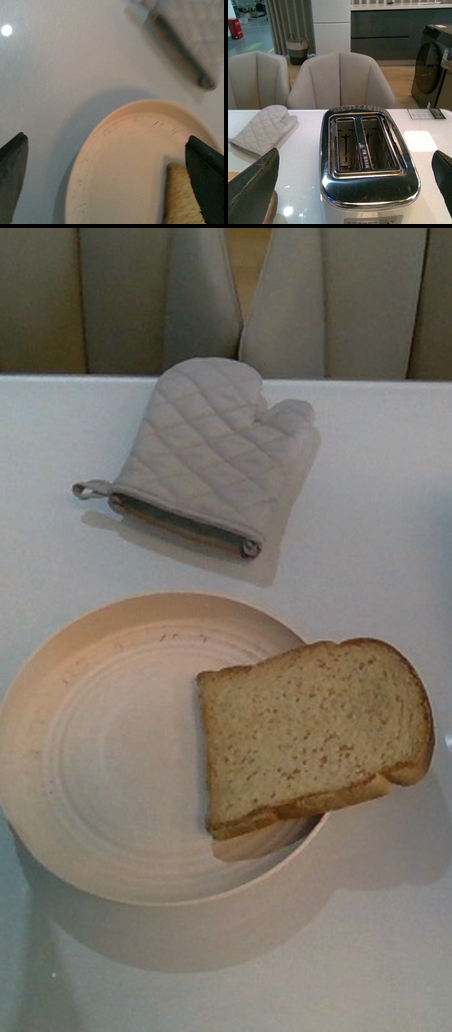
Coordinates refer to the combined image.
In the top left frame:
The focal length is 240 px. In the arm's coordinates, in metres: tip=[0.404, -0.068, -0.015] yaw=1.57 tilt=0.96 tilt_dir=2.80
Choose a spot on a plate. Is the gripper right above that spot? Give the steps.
Plate: pixel (131, 160)
Where the gripper would land: (24, 161)
Offset right in the picture ≈ 0.118 m
Offset up in the picture ≈ 0.006 m
Picture right, in the arm's axes = (cos(yaw), sin(yaw)) = (cos(1.57), sin(1.57)) = (0.001, 1.000)
Picture up, in the arm's axes = (-sin(yaw), cos(yaw)) = (-1.000, 0.001)
Move = offset right × picture right + offset up × picture up = 0.118 × (0.001, 1.000) + 0.006 × (-1.000, 0.001) = (-0.006, 0.118) m
Goal = tip + move = (0.404, -0.068) + (-0.006, 0.118) = (0.398, 0.050) m
Length of the move = √((-0.006)² + 0.118²) = 0.118 m
Lined up (within 0.02 m)? 0.118 ≥ 0.02, so no
